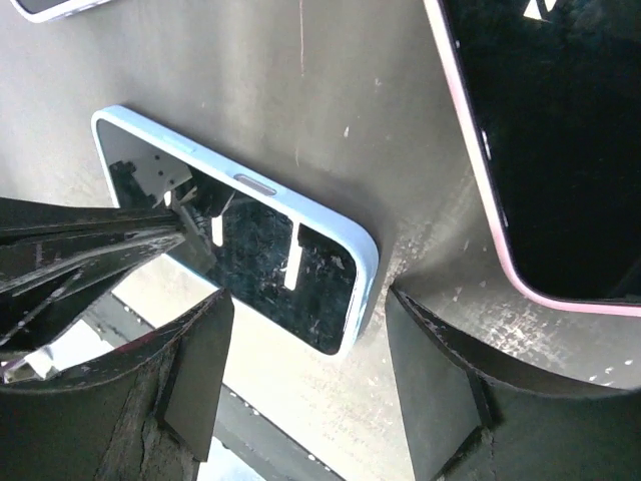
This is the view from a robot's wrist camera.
The estimated depth of point (389, 399) from the camera is 0.19 m.
Between point (147, 404) and point (341, 275), the one more in the foreground is point (147, 404).
The camera is separated from point (110, 65) by 0.17 m.
